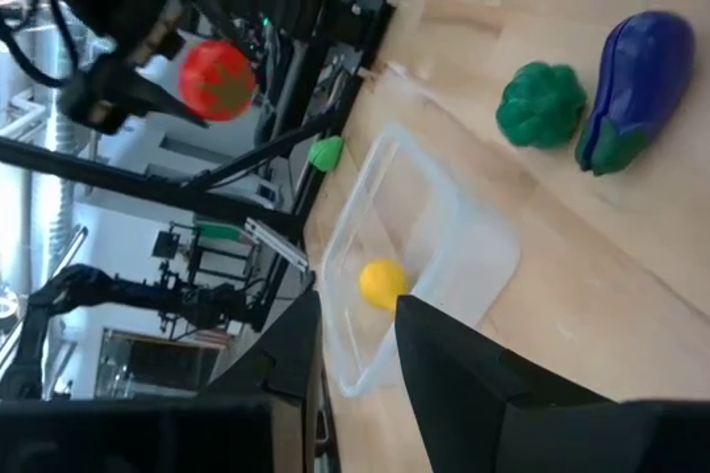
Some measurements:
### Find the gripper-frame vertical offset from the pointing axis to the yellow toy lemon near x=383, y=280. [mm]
The up/down move of the end effector in its own frame that lines it up with the yellow toy lemon near x=383, y=280 is 109 mm down.

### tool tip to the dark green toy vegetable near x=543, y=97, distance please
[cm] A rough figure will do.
Around 20 cm, I'd say.

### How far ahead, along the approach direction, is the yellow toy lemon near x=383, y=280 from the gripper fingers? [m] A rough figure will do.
0.24 m forward.

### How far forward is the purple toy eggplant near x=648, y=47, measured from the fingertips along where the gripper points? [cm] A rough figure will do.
11 cm.

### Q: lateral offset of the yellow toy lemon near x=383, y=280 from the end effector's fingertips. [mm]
Probably 52 mm to the right.

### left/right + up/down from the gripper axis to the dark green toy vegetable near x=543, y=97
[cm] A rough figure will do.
You'd move 12 cm to the right and 5 cm up.

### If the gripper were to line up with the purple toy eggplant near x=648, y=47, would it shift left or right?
For the purple toy eggplant near x=648, y=47, it's right.

